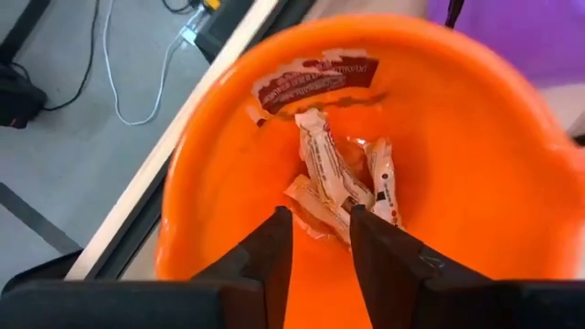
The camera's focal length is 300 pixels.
Of pixel (x=99, y=103) and pixel (x=551, y=133), the one farther from the camera is pixel (x=99, y=103).
The z-distance from the camera to pixel (x=412, y=176) is 21.9 centimeters.
From where the picture was taken, pixel (x=106, y=111) is about 114.8 centimeters away.
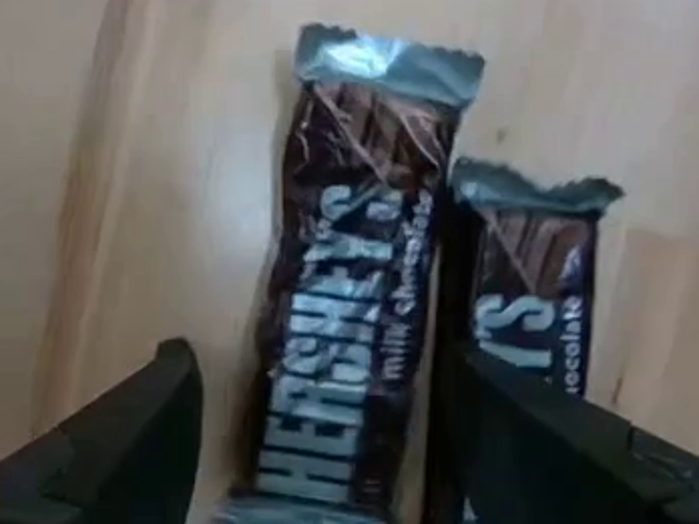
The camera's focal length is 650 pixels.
Of pixel (x=579, y=171) and pixel (x=199, y=512), the one farther from the camera is pixel (x=579, y=171).
The z-distance from the camera to pixel (x=591, y=41) is 12.5 centimeters.
From where the picture was taken, pixel (x=13, y=189) is about 9.3 centimeters away.
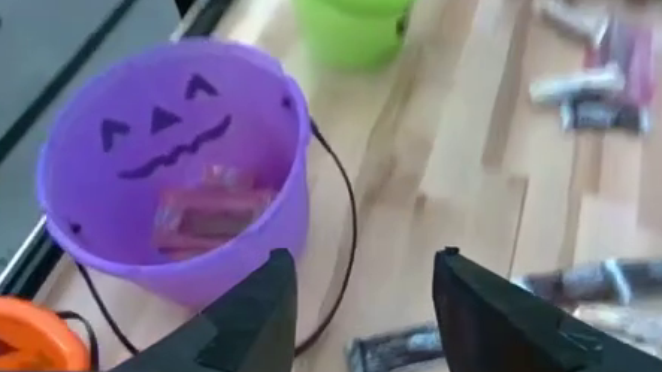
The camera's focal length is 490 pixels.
Of pixel (x=650, y=75) and pixel (x=47, y=123), the one farther from the camera is pixel (x=47, y=123).
The z-distance from the camera to pixel (x=326, y=64) is 50.9 centimeters.
From where the picture was taken, pixel (x=552, y=298) is about 36.0 centimeters away.
